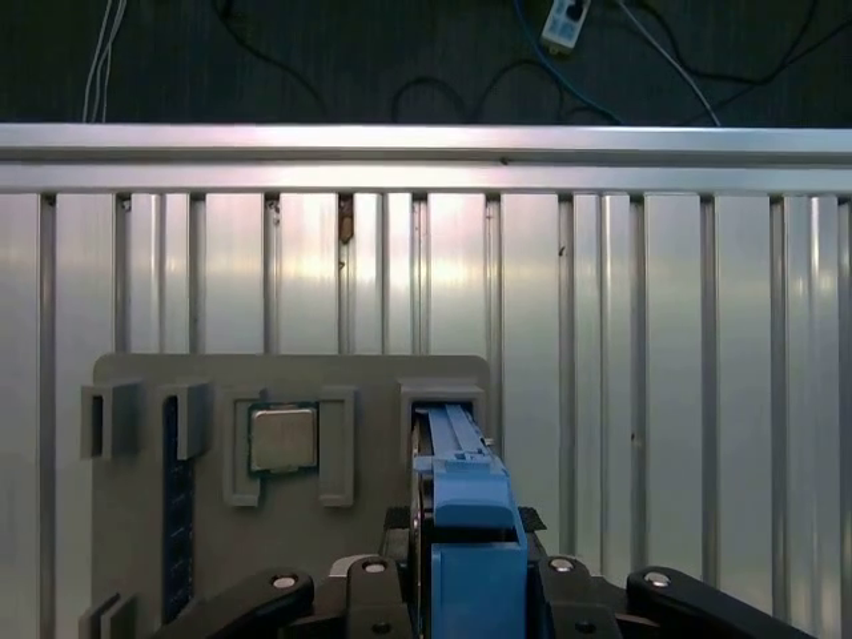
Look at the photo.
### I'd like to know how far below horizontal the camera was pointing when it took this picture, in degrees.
87°

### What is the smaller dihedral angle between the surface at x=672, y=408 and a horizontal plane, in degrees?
0°

